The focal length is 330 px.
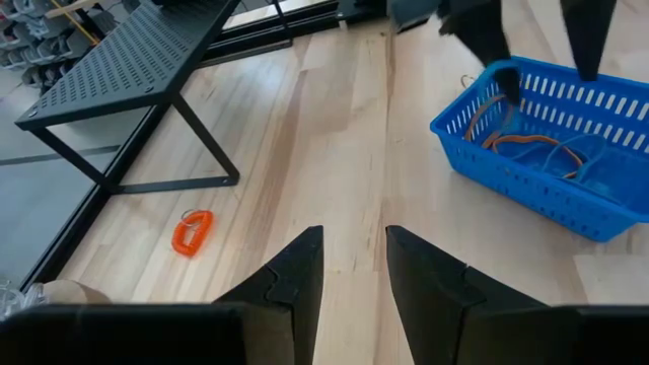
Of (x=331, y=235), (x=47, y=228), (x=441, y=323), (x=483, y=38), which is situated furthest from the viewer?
(x=47, y=228)

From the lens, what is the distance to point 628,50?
0.334m

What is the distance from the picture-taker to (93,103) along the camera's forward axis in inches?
12.78

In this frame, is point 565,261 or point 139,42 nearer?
point 565,261

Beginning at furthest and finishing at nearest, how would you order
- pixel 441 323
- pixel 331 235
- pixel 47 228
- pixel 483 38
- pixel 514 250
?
pixel 47 228
pixel 331 235
pixel 514 250
pixel 483 38
pixel 441 323

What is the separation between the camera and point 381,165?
0.339 meters

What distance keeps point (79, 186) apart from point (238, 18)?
205.6 cm

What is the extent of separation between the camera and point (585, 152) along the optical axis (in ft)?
0.894

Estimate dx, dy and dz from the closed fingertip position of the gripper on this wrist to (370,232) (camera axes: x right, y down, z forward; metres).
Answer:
(0.029, 0.023, 0.185)

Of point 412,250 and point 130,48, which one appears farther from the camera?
point 130,48

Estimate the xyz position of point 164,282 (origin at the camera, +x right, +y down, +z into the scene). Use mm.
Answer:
(-166, 99, 334)

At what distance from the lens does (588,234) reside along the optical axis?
0.227 metres

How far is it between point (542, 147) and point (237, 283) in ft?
0.989

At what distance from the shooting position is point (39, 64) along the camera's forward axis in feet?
8.010

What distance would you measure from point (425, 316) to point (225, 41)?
2.224ft

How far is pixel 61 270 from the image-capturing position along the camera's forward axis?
395 millimetres

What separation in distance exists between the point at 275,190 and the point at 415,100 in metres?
0.194

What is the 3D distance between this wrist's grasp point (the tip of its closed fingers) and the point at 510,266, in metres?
0.185

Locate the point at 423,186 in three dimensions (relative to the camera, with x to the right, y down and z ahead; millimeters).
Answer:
(90, 0, 308)

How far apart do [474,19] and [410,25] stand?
0.139 feet

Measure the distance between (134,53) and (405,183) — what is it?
34.7 centimetres

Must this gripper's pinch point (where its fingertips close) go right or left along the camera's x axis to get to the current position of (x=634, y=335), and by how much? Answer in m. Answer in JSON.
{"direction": "right", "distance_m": 0.023}

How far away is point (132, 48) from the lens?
401 mm

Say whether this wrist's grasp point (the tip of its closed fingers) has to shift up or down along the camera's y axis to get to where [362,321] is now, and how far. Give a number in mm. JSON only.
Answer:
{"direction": "down", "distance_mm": 84}

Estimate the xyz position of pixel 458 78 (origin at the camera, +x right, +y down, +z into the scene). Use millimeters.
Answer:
(156, -127, 386)

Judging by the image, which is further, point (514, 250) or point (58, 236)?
point (58, 236)

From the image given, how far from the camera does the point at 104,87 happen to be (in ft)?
1.126
